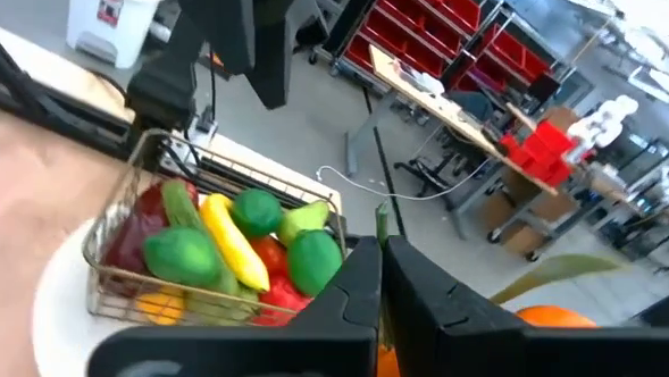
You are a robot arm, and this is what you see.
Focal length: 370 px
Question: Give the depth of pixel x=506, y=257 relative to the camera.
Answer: 3.35 metres

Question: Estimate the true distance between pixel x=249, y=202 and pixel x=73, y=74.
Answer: 0.42 metres

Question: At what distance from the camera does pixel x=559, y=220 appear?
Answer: 3.41 metres

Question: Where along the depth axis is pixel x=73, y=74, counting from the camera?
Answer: 0.63 metres

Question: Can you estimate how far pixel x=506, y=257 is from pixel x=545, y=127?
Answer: 1.28 metres

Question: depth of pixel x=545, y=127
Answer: 2.67 metres

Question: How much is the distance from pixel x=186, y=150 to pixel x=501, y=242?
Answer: 3.42 metres

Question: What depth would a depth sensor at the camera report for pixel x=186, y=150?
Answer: 0.59 metres

